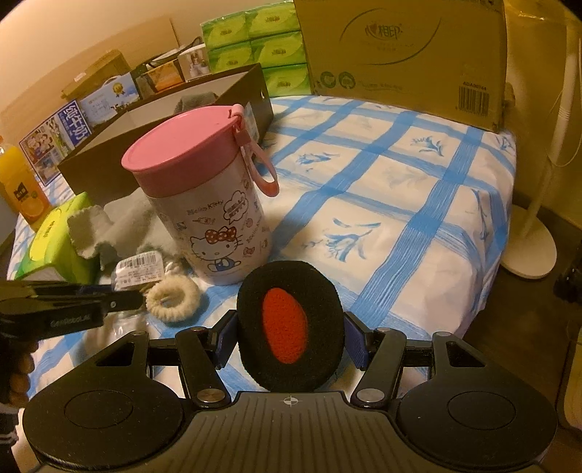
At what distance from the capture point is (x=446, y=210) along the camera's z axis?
0.791 feet

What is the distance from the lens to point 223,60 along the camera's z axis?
55.6 centimetres

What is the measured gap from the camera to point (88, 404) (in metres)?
0.043

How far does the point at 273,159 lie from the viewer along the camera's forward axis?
0.377 m

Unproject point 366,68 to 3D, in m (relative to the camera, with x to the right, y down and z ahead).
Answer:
(0.145, -0.349, 0.418)

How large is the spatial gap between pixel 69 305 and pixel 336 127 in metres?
0.429

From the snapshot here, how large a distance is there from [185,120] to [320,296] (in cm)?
17.0

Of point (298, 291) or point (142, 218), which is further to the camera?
point (142, 218)

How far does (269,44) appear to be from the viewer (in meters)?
0.495

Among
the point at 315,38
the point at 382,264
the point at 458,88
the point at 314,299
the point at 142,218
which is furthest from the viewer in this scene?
the point at 315,38

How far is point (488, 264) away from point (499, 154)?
0.596 feet

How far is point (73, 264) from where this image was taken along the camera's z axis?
247 millimetres

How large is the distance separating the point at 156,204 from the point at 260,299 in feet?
0.353

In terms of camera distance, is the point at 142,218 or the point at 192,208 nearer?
the point at 192,208

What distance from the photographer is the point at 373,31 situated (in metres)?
0.345

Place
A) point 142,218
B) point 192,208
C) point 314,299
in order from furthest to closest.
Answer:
1. point 142,218
2. point 192,208
3. point 314,299

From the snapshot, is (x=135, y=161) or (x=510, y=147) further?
(x=510, y=147)

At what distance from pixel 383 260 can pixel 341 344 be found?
0.118 meters

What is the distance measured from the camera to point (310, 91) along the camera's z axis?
55.4 centimetres

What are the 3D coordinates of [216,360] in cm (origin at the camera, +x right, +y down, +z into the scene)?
(-2.8, 4.2, 9.7)

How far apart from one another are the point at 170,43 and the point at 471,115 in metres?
2.012

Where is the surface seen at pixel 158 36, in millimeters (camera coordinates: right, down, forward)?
(-925, -1514, 1293)

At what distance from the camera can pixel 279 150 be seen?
1.284 feet
